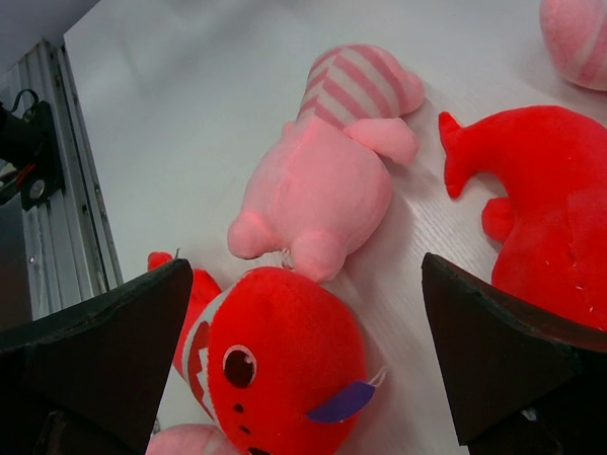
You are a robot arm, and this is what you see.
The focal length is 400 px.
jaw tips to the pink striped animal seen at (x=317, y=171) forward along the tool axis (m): 0.12
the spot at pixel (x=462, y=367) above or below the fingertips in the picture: below
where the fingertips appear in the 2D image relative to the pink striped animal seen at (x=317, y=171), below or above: below
